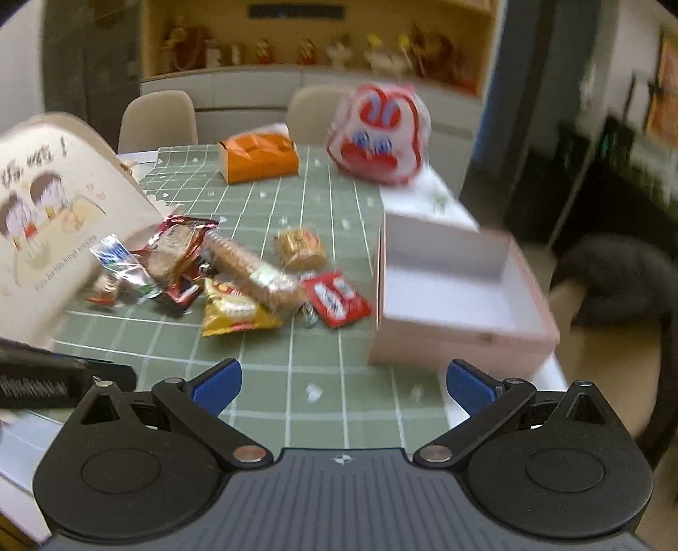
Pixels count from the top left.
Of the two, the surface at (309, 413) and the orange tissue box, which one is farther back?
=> The orange tissue box.
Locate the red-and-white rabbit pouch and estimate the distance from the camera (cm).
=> (380, 136), 57 cm
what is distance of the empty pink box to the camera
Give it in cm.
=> 28 cm.
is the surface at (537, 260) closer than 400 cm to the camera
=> Yes.
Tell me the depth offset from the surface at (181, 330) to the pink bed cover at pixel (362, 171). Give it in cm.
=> Pink bed cover not found.
